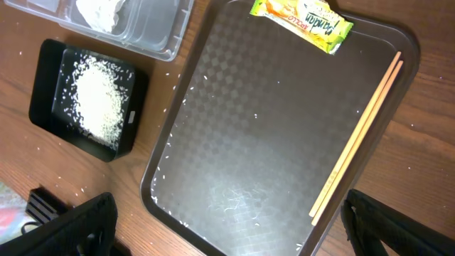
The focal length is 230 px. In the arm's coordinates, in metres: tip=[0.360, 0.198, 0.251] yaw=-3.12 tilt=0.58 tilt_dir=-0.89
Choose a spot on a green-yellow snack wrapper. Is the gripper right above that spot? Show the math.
Green-yellow snack wrapper: pixel (306, 16)
Where the gripper would land: (291, 154)
Gap right in the picture ≈ 0.021 m
Gap up in the picture ≈ 0.190 m
Picture right, in the arm's axes = (cos(yaw), sin(yaw)) = (cos(-3.12), sin(-3.12)) = (-1.000, -0.022)
Picture up, in the arm's axes = (-sin(yaw), cos(yaw)) = (0.022, -1.000)
Move = gap right * picture right + gap up * picture up = 0.021 * (-1.000, -0.022) + 0.190 * (0.022, -1.000) = (-0.017, -0.190) m
New position = tip + move = (0.360, 0.198) + (-0.017, -0.190) = (0.343, 0.008) m
Distance to move = sqrt((-0.017)^2 + (-0.190)^2) = 0.191 m
Lined up (within 0.02 m)? 0.191 >= 0.02, so no
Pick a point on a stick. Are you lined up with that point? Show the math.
Stick: pixel (360, 124)
Where the gripper would land: (291, 154)
Gap right in the picture ≈ 0.089 m
Gap up in the picture ≈ 0.044 m
Picture right, in the arm's axes = (cos(yaw), sin(yaw)) = (cos(-3.12), sin(-3.12)) = (-1.000, -0.022)
Picture up, in the arm's axes = (-sin(yaw), cos(yaw)) = (0.022, -1.000)
Move = gap right * picture right + gap up * picture up = 0.089 * (-1.000, -0.022) + 0.044 * (0.022, -1.000) = (-0.088, -0.046) m
New position = tip + move = (0.360, 0.198) + (-0.088, -0.046) = (0.272, 0.152) m
Distance to move = sqrt((-0.088)^2 + (-0.046)^2) = 0.099 m
Lined up (within 0.02 m)? 0.099 >= 0.02, so no
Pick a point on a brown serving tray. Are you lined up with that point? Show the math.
Brown serving tray: pixel (272, 98)
Where the gripper would land: (291, 154)
Gap right in the picture ≈ -0.027 m
Gap up in the picture ≈ 0.083 m
Picture right, in the arm's axes = (cos(yaw), sin(yaw)) = (cos(-3.12), sin(-3.12)) = (-1.000, -0.022)
Picture up, in the arm's axes = (-sin(yaw), cos(yaw)) = (0.022, -1.000)
Move = gap right * picture right + gap up * picture up = -0.027 * (-1.000, -0.022) + 0.083 * (0.022, -1.000) = (0.029, -0.082) m
New position = tip + move = (0.360, 0.198) + (0.029, -0.082) = (0.389, 0.116) m
Distance to move = sqrt(0.029^2 + (-0.082)^2) = 0.087 m
Lined up (within 0.02 m)? 0.087 >= 0.02, so no
